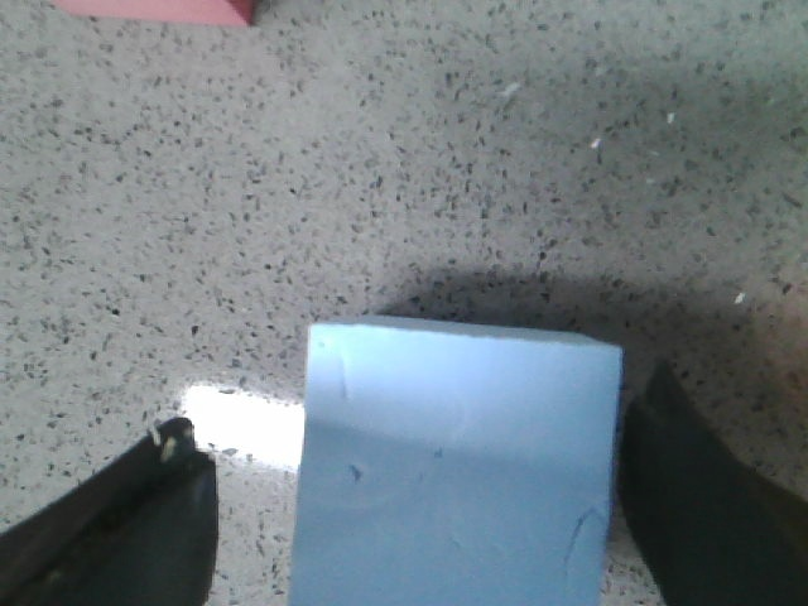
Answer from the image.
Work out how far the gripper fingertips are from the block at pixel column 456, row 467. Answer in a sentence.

The straight-line distance between the gripper tips and the block at pixel column 456, row 467 is 0.008 metres.

